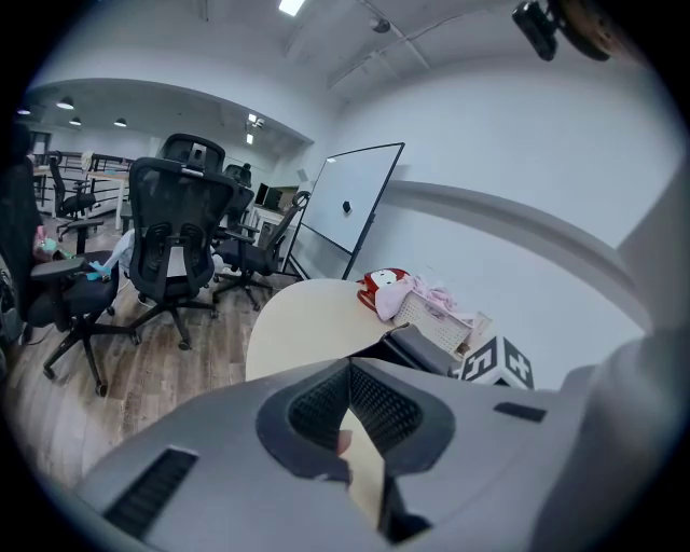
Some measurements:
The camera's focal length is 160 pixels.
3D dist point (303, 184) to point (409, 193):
207 centimetres.
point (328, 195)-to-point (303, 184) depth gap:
101 centimetres.
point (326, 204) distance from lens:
153 centimetres.
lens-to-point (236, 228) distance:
170 centimetres.
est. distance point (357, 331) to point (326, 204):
141 centimetres.
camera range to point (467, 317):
52 centimetres.
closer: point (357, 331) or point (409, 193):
Point (357, 331).
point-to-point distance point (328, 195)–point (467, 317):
153 centimetres.
